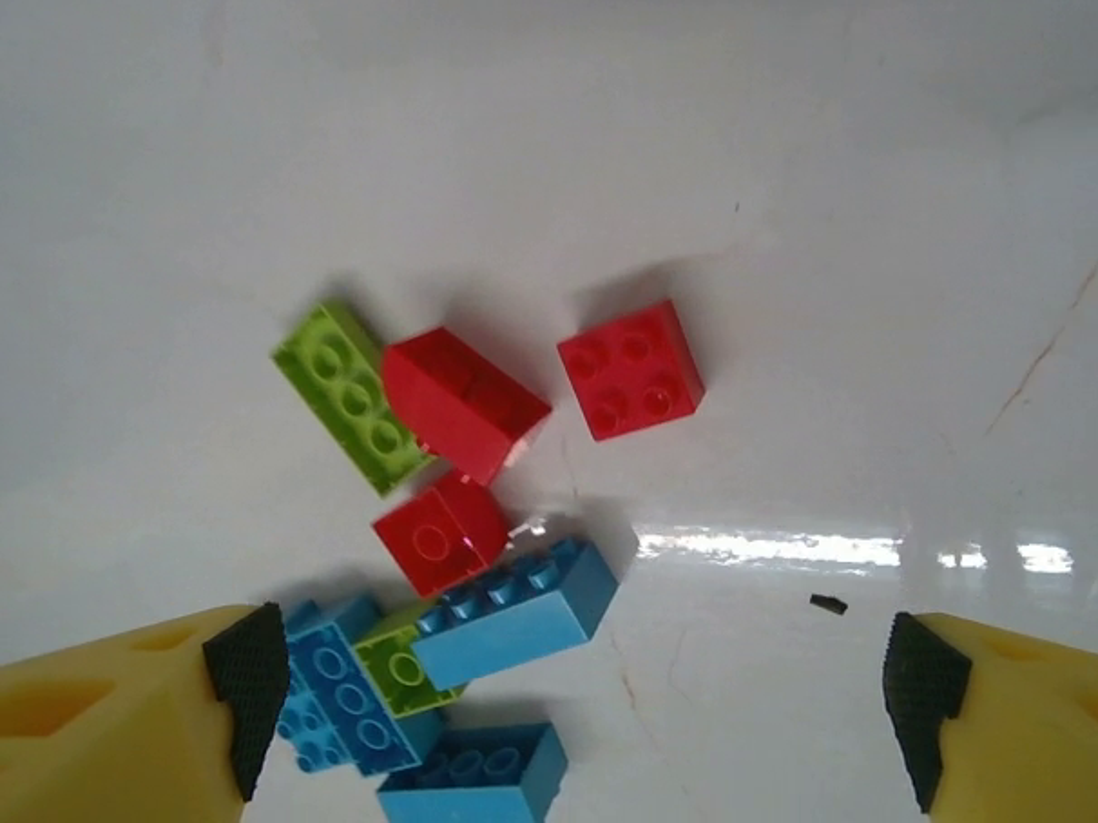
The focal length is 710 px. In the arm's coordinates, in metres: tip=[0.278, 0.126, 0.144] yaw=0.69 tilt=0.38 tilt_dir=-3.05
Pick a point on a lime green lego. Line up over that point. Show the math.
Lime green lego: pixel (328, 359)
Where the gripper would land: (718, 397)
Gap right in the image ≈ -0.131 m
Gap up in the image ≈ 0.003 m
Image right, in the arm's axes = (cos(yaw), sin(yaw)) = (cos(0.69), sin(0.69)) = (0.771, 0.637)
Image up, in the arm's axes = (-sin(yaw), cos(yaw)) = (-0.637, 0.771)
Move = gap right × image right + gap up × image up = -0.131 × (0.771, 0.637) + 0.003 × (-0.637, 0.771) = (-0.103, -0.081) m
New position = tip + move = (0.278, 0.126) + (-0.103, -0.081) = (0.175, 0.045) m
Distance to move = √((-0.103)² + (-0.081)²) = 0.131 m
Already lined up (within 0.02 m)? 0.131 ≥ 0.02, so no
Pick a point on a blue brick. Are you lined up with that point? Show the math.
Blue brick: pixel (537, 606)
Where the gripper would land: (718, 397)
Gap right in the image ≈ -0.046 m
Gap up in the image ≈ -0.062 m
Image right, in the arm's axes = (cos(yaw), sin(yaw)) = (cos(0.69), sin(0.69)) = (0.771, 0.637)
Image up, in the arm's axes = (-sin(yaw), cos(yaw)) = (-0.637, 0.771)
Move = gap right × image right + gap up × image up = -0.046 × (0.771, 0.637) + (-0.062) × (-0.637, 0.771) = (0.004, -0.077) m
New position = tip + move = (0.278, 0.126) + (0.004, -0.077) = (0.282, 0.049) m
Distance to move = √(0.004² + (-0.077)²) = 0.077 m
Lined up (within 0.02 m)? 0.077 ≥ 0.02, so no
